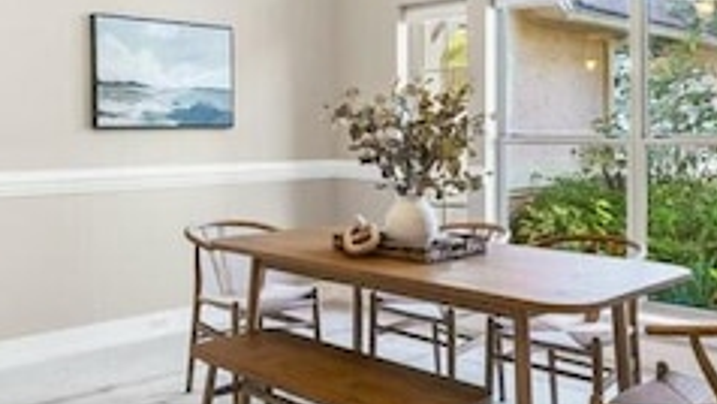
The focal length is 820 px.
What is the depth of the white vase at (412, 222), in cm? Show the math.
Edge pixels: (379, 224), (438, 224)
Actual size ≈ 22.1 cm
Apparent size = 438 − 379 = 59 px
Depth = focal length × actual size / apparent size = 820 × 22.1 / 59 = 307.2 cm
